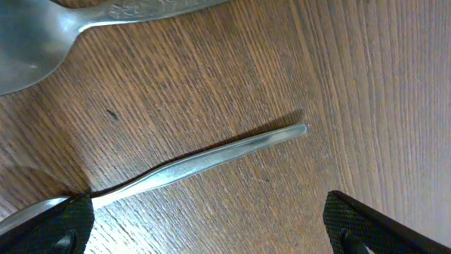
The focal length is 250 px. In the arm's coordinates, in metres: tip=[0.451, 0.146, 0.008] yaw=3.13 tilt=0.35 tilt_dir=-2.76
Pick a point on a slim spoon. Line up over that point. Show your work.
Slim spoon: pixel (209, 159)
Where the gripper would land: (195, 179)
Gap right in the image: about 0.007 m
Gap up in the image: about 0.010 m
Image right, in the arm's axes = (cos(yaw), sin(yaw)) = (cos(3.13), sin(3.13)) = (-1.000, 0.012)
Image up, in the arm's axes = (-sin(yaw), cos(yaw)) = (-0.012, -1.000)
Move = gap right * image right + gap up * image up = 0.007 * (-1.000, 0.012) + 0.010 * (-0.012, -1.000) = (-0.007, -0.010) m
New position = tip + move = (0.451, 0.146) + (-0.007, -0.010) = (0.444, 0.136) m
Distance to move = sqrt((-0.007)^2 + (-0.010)^2) = 0.012 m
Lined up to begin with (within 0.02 m)? 0.012 < 0.02, so yes
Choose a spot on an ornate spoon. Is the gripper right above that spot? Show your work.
Ornate spoon: pixel (20, 38)
Where the gripper would land: (195, 179)
Gap right in the image: about -0.053 m
Gap up in the image: about 0.061 m
Image right, in the arm's axes = (cos(yaw), sin(yaw)) = (cos(3.13), sin(3.13)) = (-1.000, 0.012)
Image up, in the arm's axes = (-sin(yaw), cos(yaw)) = (-0.012, -1.000)
Move = gap right * image right + gap up * image up = -0.053 * (-1.000, 0.012) + 0.061 * (-0.012, -1.000) = (0.052, -0.062) m
New position = tip + move = (0.451, 0.146) + (0.052, -0.062) = (0.503, 0.084) m
Distance to move = sqrt(0.052^2 + (-0.062)^2) = 0.081 m
Lined up (within 0.02 m)? 0.081 >= 0.02, so no
